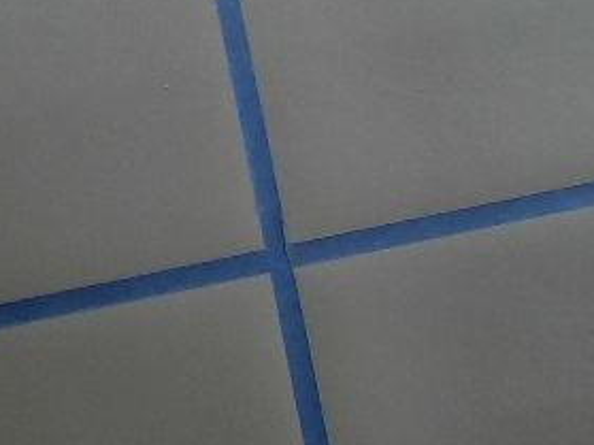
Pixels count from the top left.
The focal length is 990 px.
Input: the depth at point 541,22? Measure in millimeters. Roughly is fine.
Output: 406 millimetres.
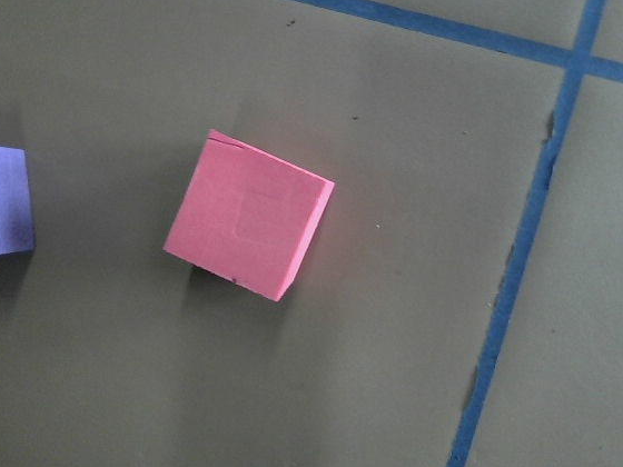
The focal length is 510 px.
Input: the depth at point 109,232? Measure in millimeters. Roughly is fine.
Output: 312 millimetres.
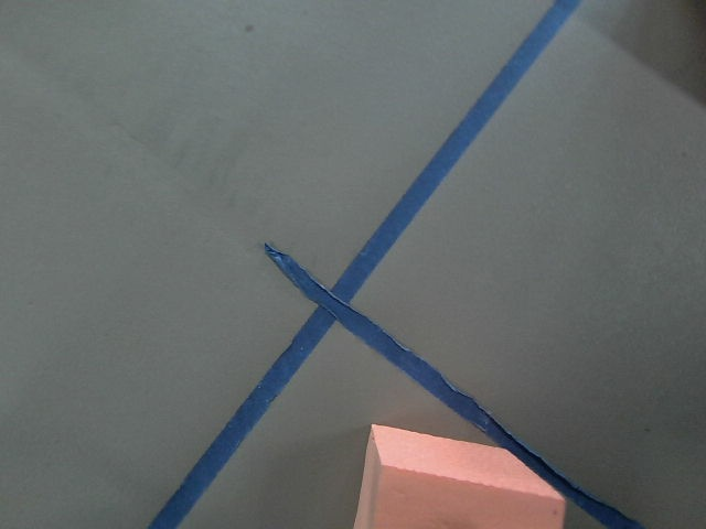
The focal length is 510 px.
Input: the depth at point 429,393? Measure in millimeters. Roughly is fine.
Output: 225 millimetres.
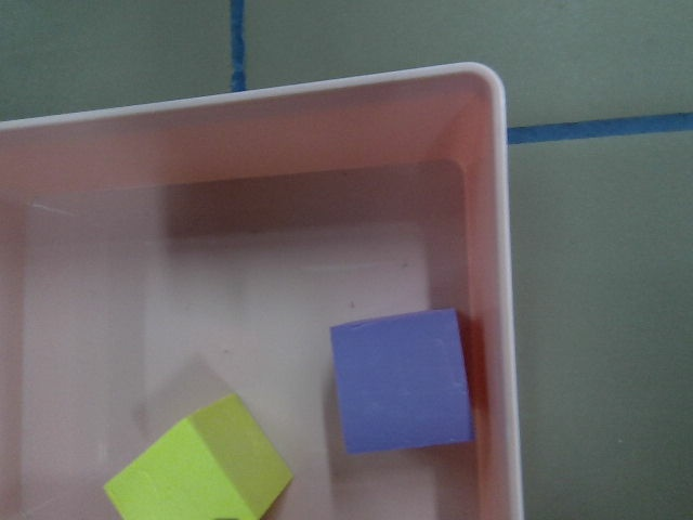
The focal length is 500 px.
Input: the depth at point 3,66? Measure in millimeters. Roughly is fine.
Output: 370 millimetres.
